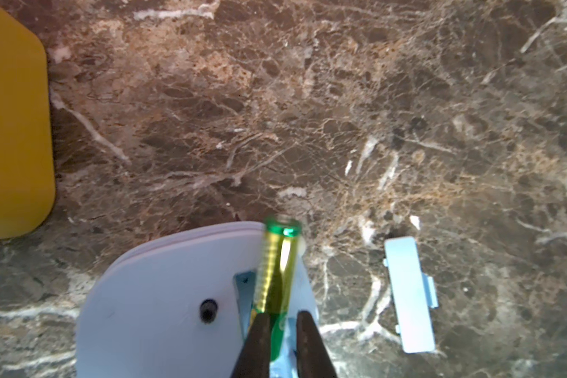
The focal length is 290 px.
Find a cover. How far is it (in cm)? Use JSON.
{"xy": [410, 293], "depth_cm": 15.8}
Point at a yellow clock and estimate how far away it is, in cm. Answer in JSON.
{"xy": [9, 117], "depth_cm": 11.5}
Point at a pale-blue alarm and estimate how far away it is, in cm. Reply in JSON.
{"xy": [153, 315], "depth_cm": 10.4}
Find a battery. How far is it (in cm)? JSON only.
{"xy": [274, 271], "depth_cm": 9.9}
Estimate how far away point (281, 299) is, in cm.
9.9
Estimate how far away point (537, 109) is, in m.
0.192
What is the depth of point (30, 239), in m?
0.135
